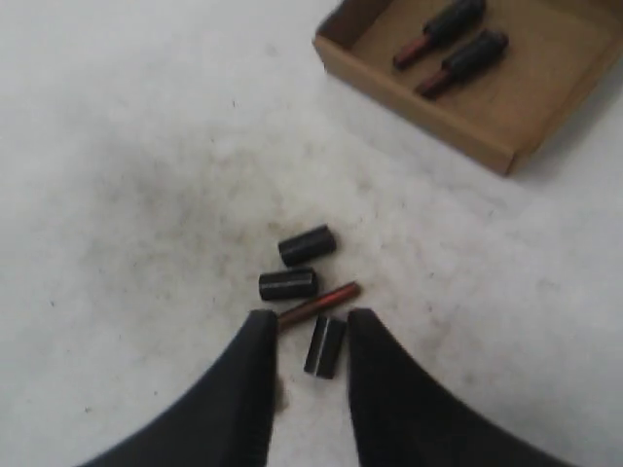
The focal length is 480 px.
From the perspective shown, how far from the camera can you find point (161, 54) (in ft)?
1.282

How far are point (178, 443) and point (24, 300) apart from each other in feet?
1.088

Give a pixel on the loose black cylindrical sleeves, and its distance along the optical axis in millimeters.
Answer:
[288, 284], 288 millimeters

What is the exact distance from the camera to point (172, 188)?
13.55 inches

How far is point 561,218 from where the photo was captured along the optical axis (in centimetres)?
28.2

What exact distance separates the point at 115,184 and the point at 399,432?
33.2 centimetres

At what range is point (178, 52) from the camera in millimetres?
388

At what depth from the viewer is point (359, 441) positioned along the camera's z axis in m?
0.100

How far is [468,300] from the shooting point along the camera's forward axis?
27.8 cm

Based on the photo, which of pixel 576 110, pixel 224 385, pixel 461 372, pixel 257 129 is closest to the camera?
pixel 224 385

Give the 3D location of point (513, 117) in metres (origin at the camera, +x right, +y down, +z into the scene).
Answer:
(0.129, -0.060, 0.309)

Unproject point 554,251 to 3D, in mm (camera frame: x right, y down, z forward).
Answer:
(139, 23, 277)

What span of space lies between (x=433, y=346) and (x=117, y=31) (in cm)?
35.6

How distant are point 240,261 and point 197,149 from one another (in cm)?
9.4

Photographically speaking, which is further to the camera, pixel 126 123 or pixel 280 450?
pixel 126 123

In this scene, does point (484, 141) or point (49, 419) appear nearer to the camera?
point (484, 141)

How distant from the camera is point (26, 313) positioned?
335 millimetres

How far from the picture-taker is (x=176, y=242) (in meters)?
0.329
